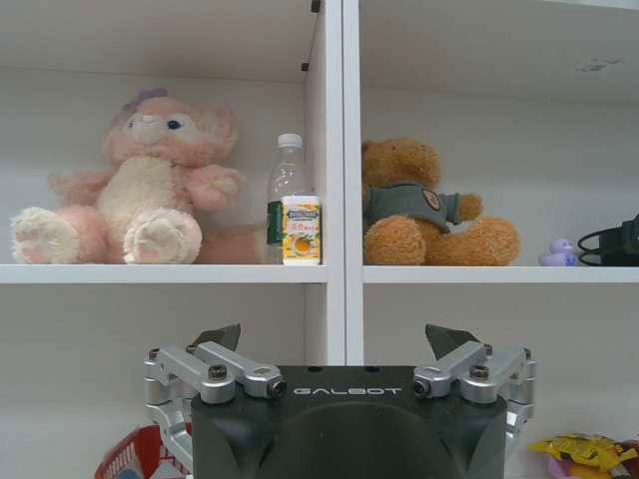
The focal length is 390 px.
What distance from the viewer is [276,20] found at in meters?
0.511

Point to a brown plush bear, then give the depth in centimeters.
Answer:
(419, 208), 53.9 centimeters

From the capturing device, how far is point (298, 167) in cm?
51.5

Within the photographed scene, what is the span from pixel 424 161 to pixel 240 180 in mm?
262

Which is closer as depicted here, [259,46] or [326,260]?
[326,260]

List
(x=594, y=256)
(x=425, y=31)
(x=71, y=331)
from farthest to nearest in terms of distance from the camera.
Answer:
(x=594, y=256), (x=71, y=331), (x=425, y=31)

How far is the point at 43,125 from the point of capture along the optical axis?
0.610 m

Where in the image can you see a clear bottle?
(288, 172)

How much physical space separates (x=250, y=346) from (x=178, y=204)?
0.254 meters

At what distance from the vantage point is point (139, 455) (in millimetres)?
542

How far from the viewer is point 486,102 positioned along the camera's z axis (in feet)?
2.321

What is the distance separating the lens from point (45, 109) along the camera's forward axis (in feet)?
2.008

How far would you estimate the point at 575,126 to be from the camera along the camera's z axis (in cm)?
72.8

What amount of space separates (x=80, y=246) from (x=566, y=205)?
0.777 metres

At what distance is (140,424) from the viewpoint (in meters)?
0.588

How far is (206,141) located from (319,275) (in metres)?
0.273

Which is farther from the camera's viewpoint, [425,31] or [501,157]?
[501,157]

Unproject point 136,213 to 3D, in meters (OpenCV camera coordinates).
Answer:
(-0.216, -0.036, 0.474)

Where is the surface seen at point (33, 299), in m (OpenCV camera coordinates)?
(-0.425, 0.086, 0.586)
